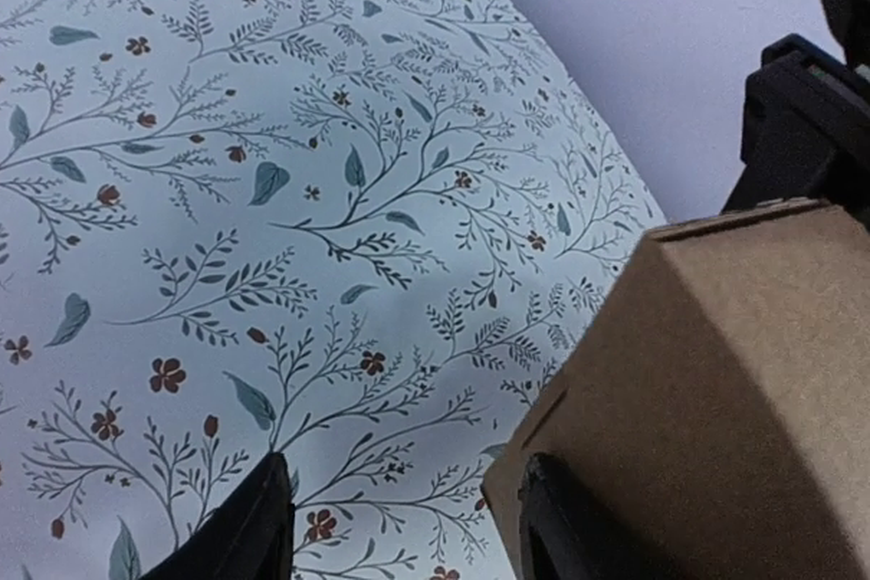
Horizontal alignment with the cardboard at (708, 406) requires moving which way, left or right? Answer: Right
please estimate depth for the cardboard Answer: Around 5.1 cm
